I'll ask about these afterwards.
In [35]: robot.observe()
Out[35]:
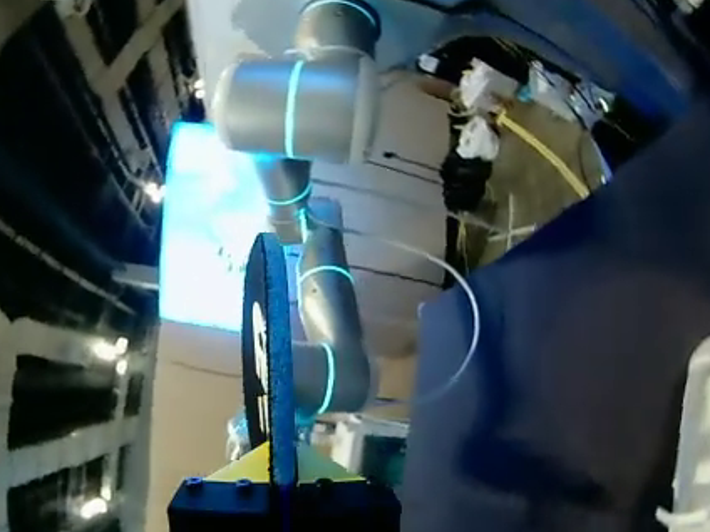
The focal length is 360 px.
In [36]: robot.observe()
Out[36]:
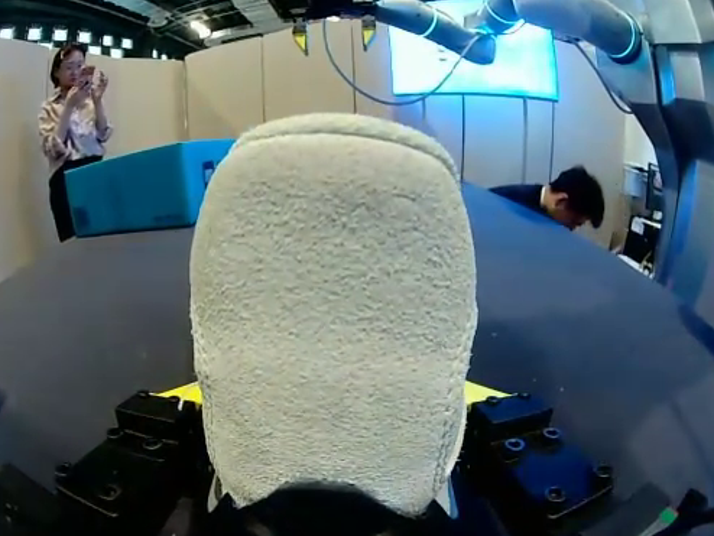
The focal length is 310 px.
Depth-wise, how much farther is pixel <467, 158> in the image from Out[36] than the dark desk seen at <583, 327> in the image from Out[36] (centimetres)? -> 189 cm
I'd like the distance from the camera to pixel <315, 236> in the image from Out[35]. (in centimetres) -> 60 cm
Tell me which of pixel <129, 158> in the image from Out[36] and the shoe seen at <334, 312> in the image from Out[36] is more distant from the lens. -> pixel <129, 158> in the image from Out[36]
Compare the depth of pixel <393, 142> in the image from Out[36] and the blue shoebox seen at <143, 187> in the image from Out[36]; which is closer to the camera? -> pixel <393, 142> in the image from Out[36]
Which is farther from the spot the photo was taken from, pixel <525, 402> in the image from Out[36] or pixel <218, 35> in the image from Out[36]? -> pixel <218, 35> in the image from Out[36]
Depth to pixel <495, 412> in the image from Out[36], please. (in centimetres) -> 7 cm
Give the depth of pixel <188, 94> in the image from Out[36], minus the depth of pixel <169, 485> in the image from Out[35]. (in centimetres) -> 37 cm
